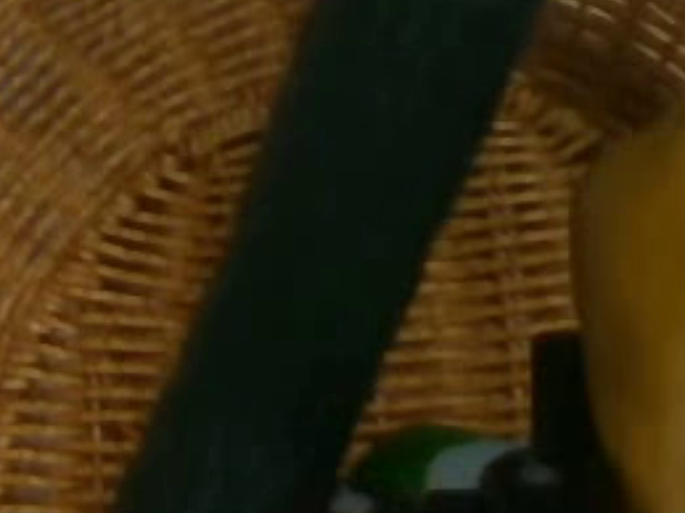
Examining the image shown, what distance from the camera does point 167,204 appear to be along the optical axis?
34.9 cm

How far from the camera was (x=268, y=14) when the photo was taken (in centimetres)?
34.0

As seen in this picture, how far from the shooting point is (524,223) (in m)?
0.341

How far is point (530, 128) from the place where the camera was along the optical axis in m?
0.346

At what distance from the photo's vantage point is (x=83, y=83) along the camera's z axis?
1.098 feet

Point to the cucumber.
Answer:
[424, 62]

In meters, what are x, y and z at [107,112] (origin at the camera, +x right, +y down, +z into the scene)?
(-0.049, -0.030, 0.339)

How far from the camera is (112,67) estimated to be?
33.6 centimetres

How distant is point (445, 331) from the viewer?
34.1 cm

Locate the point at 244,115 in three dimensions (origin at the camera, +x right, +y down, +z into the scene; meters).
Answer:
(-0.021, -0.031, 0.349)

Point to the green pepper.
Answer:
[429, 466]

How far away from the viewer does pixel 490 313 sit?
0.338 m
